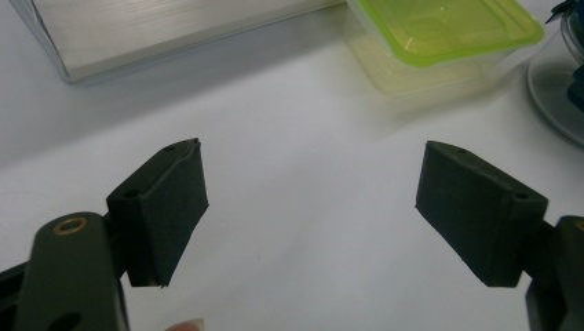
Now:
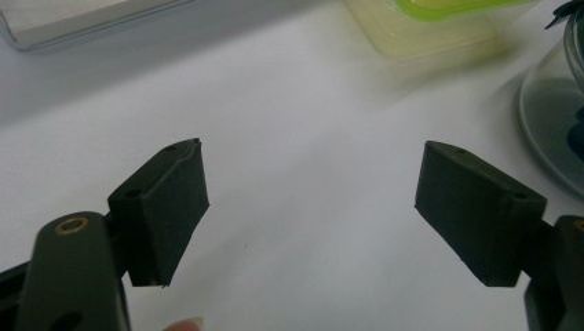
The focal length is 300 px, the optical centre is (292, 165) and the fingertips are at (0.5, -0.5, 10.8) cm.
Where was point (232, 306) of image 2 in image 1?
[229, 310]
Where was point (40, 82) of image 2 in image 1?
[84, 110]
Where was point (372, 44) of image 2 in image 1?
[371, 81]
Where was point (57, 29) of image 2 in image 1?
[102, 66]
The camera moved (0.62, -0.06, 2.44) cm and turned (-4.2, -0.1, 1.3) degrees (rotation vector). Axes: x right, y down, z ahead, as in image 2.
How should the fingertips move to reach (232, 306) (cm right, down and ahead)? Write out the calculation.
In image 1: (229, 310)
Lens distortion: small
Without the rotation = (229, 310) rotated by (4.2, 0.1, -1.3) degrees = (234, 285)
Disparity in y = 285 - 306 = -21 px
Pixels from centre = 285 - 165 = 120 px
Depth = (focal length · move down - pixels from centre · move ahead) / disparity = (300 · (-0.06) - 120 · 2.44) / (-21) = (-18 - 292.8) / (-21) = -310.8 / (-21) = 14.8 cm
Right of the camera = (x - centre x) · depth / focal length = (232 - 292) · 14.8 / 300 = -3.0 cm
Down from the camera = (y - centre y) · depth / focal length = (306 - 165) · 14.8 / 300 = 7.0 cm
From the fingertips = (right, down, depth) - fingertips = (-3.0, 7.0, 14.8) - (0.5, -0.5, 10.8) = (-3.5, 7.5, 4.0) cm
Between the fingers? no
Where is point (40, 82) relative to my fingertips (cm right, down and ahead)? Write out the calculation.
In image 1: (84, 110)
Lens distortion: small
Without the rotation = (84, 110) rotated by (4.2, 0.1, -1.3) degrees = (80, 92)
Disparity in x = 80 - 40 = 40 px
Pixels from centre = 80 - 292 = -212 px
Depth = (focal length · move right - pixels from centre · move ahead) / disparity = (300 · 0.62 - (-212) · 2.44) / 40 = (186 - (-517.28)) / 40 = 703.28 / 40 = 17.6 cm
Right of the camera ≈ -14.9 cm
Down from the camera ≈ -5.0 cm
From the fingertips = (right, down, depth) - fingertips = (-14.9, -5.0, 17.6) - (0.5, -0.5, 10.8) = (-15.4, -4.5, 6.8) cm
Between the fingers? no
